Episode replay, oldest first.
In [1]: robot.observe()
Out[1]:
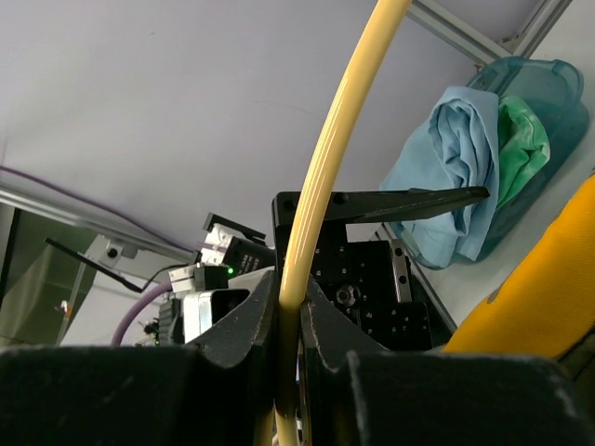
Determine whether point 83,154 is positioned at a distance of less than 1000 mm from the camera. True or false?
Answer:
true
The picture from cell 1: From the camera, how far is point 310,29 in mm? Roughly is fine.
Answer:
678 mm
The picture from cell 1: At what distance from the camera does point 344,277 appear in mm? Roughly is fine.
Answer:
246 mm
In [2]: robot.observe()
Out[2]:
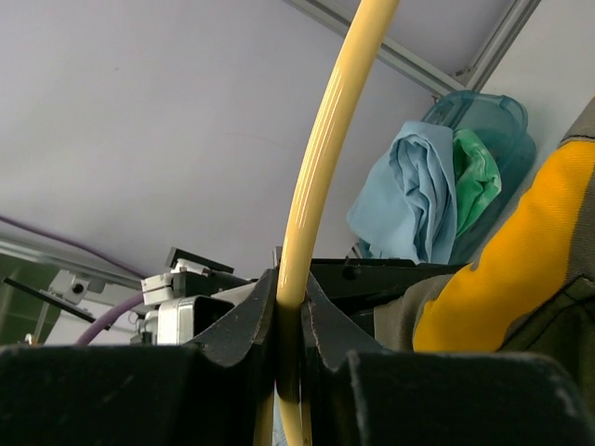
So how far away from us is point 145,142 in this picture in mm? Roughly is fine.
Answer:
733 mm
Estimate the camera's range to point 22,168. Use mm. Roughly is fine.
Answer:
715 mm
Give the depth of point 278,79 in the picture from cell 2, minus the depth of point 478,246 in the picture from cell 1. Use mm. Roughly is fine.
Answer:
187 mm
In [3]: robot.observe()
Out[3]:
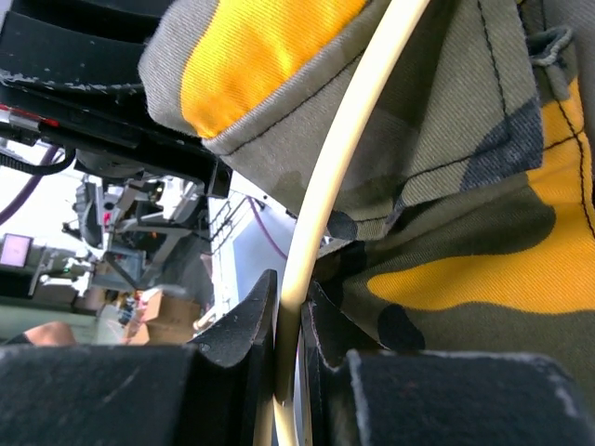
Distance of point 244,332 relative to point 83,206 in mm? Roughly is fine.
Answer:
892 mm
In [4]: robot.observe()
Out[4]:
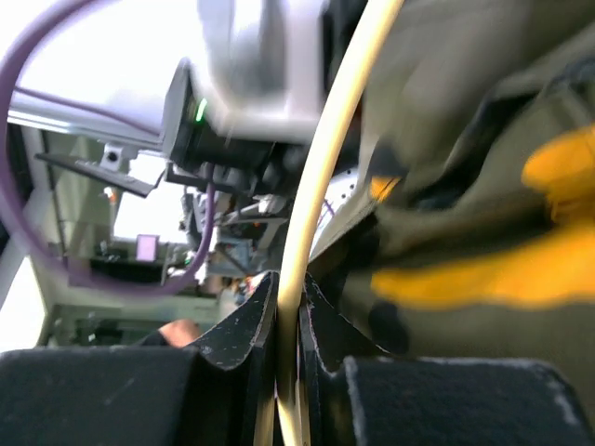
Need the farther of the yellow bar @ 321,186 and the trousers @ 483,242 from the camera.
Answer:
the trousers
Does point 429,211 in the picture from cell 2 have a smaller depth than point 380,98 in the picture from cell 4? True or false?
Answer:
false
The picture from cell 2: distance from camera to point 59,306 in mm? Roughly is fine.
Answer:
710 mm
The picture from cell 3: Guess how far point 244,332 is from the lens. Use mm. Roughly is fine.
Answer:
86 mm
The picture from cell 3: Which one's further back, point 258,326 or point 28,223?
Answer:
point 28,223
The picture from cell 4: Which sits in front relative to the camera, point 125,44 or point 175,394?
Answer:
point 175,394
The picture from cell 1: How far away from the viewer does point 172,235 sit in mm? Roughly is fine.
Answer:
885 mm
